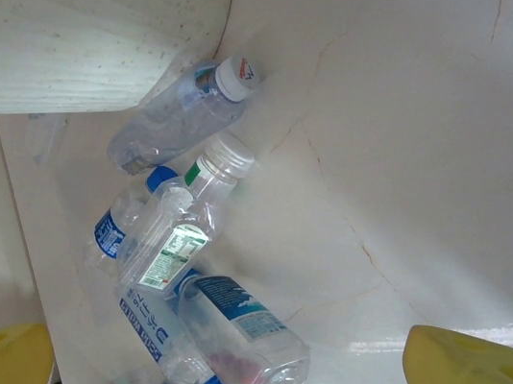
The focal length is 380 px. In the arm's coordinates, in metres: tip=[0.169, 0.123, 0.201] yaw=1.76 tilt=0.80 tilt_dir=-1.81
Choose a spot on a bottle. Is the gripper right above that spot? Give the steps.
Bottle: pixel (202, 103)
Spot straight below the gripper: (438, 226)
Gap right in the image ≈ -0.161 m
Gap up in the image ≈ 0.081 m
Image right, in the arm's axes = (cos(yaw), sin(yaw)) = (cos(1.76), sin(1.76)) = (-0.188, 0.982)
Image up, in the arm's axes = (-sin(yaw), cos(yaw)) = (-0.982, -0.188)
Move = gap right × image right + gap up × image up = -0.161 × (-0.188, 0.982) + 0.081 × (-0.982, -0.188) = (-0.049, -0.173) m
Goal = tip + move = (0.169, 0.123) + (-0.049, -0.173) = (0.120, -0.050) m
Distance to move = √((-0.049)² + (-0.173)²) = 0.180 m
Lined up (within 0.02 m)? 0.180 ≥ 0.02, so no
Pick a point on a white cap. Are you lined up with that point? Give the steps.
White cap: pixel (236, 76)
Spot straight below the gripper: (438, 226)
Gap right in the image ≈ -0.131 m
Gap up in the image ≈ 0.098 m
Image right, in the arm's axes = (cos(yaw), sin(yaw)) = (cos(1.76), sin(1.76)) = (-0.188, 0.982)
Image up, in the arm's axes = (-sin(yaw), cos(yaw)) = (-0.982, -0.188)
Move = gap right × image right + gap up × image up = -0.131 × (-0.188, 0.982) + 0.098 × (-0.982, -0.188) = (-0.072, -0.147) m
Goal = tip + move = (0.169, 0.123) + (-0.072, -0.147) = (0.097, -0.024) m
Distance to move = √((-0.072)² + (-0.147)²) = 0.164 m
Lined up (within 0.02 m)? 0.164 ≥ 0.02, so no
